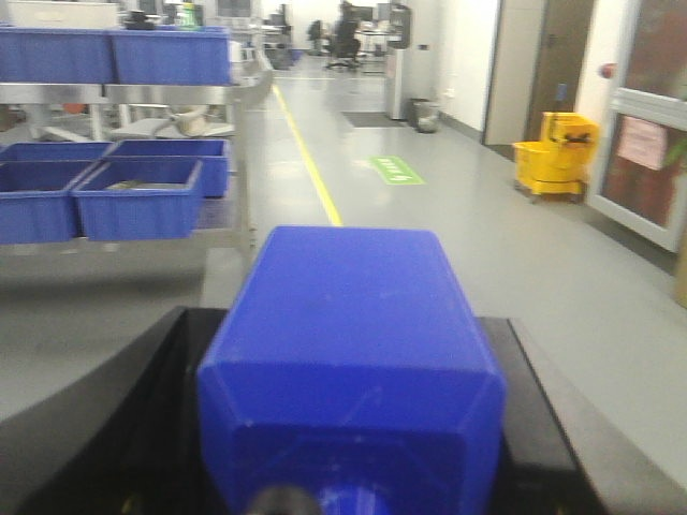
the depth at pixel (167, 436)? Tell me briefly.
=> From the lens, pixel (167, 436) is about 86 millimeters away.
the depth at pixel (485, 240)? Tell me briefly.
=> From the lens, pixel (485, 240) is about 2737 millimeters away.
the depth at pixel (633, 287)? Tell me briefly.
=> From the lens, pixel (633, 287) is about 2295 millimeters away.
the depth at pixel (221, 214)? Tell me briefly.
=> From the lens, pixel (221, 214) is about 1981 millimeters away.
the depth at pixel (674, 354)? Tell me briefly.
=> From the lens, pixel (674, 354) is about 1854 millimeters away.
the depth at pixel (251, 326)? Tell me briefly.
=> From the lens, pixel (251, 326) is about 83 millimeters away.
